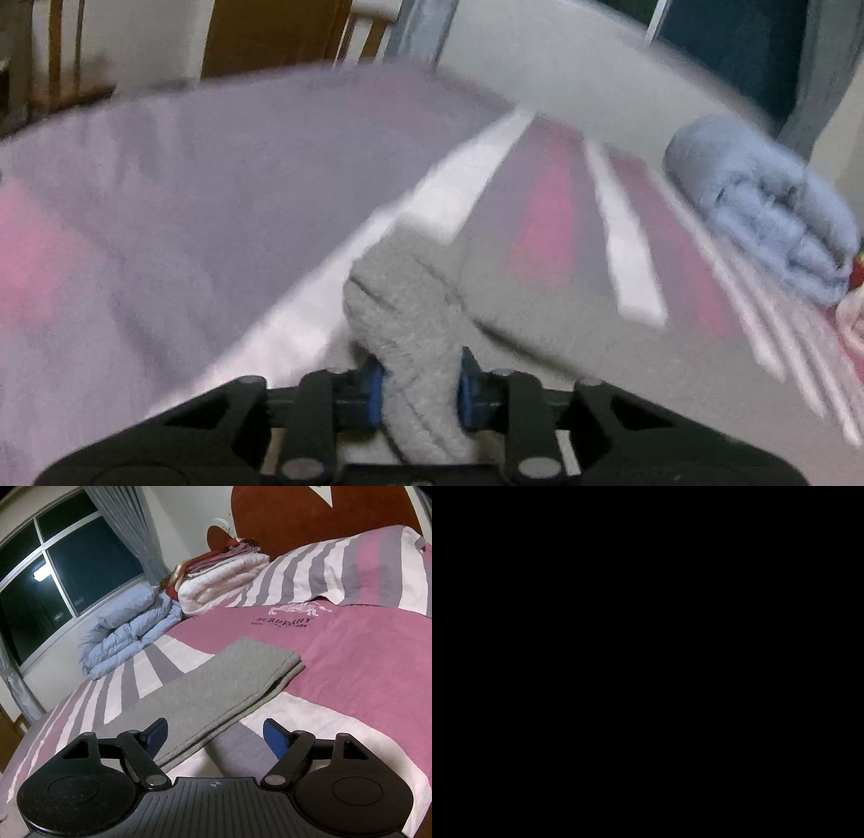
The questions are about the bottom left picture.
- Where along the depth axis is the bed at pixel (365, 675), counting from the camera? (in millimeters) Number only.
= 174
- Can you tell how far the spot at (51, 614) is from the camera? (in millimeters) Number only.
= 1321
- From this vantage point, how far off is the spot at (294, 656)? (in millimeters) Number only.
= 239
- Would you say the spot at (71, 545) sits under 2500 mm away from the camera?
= yes
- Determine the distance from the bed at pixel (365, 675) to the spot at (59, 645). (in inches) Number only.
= 77.7
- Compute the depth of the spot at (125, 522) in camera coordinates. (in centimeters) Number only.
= 129.4
